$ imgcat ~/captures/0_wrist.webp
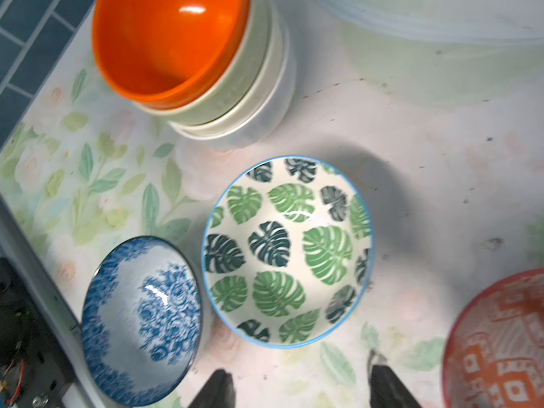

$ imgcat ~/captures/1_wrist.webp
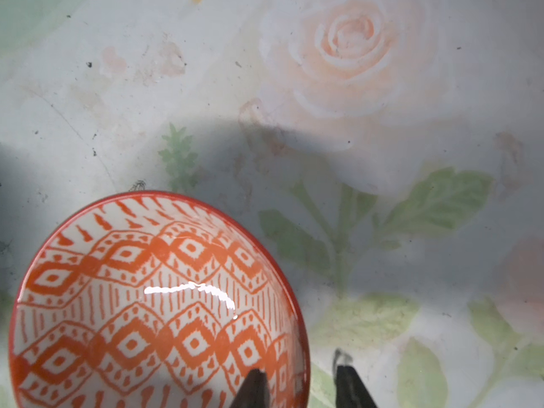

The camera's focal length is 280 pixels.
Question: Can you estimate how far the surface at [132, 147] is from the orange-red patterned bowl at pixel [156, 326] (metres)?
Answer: 0.095 m

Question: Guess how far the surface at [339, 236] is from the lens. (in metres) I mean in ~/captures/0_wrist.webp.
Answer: 0.218 m

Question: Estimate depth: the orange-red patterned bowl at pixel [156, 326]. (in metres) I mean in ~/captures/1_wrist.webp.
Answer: 0.150 m

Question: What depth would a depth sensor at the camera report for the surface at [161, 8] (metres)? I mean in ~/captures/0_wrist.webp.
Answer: 0.214 m

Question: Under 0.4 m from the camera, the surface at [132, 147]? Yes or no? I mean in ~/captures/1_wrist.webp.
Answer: yes

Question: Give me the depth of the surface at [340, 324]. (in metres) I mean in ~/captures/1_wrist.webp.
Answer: 0.148 m

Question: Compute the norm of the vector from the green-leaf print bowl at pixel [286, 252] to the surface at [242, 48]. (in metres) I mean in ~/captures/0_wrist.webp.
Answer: 0.142 m

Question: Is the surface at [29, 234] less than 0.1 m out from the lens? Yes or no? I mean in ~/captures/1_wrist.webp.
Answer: no

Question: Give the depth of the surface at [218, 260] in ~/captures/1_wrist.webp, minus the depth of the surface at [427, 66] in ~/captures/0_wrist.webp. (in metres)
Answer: -0.092 m

